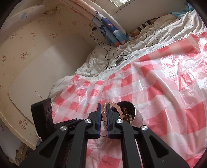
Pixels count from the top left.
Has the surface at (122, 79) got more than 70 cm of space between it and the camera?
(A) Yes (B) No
B
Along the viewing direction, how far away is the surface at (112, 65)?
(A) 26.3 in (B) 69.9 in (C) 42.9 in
A
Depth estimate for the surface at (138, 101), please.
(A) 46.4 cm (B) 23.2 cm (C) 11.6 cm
B
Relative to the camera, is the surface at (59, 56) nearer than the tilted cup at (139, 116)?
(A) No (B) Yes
A
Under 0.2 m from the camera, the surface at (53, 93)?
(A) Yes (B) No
B
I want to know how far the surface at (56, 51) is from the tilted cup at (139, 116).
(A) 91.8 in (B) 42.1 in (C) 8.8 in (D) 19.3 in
B
